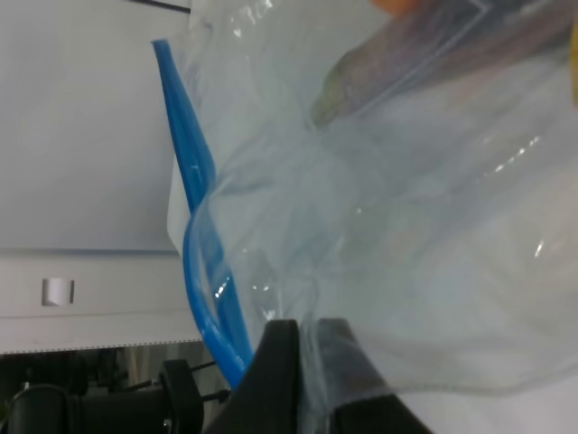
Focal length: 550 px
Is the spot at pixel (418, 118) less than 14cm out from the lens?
no
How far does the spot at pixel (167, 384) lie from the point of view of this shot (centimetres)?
59.3cm
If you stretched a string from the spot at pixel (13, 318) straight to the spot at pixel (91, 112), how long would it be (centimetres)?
80.5cm
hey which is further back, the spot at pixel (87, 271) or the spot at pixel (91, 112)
the spot at pixel (87, 271)
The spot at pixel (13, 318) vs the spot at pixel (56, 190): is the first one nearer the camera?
no
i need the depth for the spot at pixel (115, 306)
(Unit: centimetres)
141.7cm
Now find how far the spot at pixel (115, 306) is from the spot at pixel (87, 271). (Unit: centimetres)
11.6cm
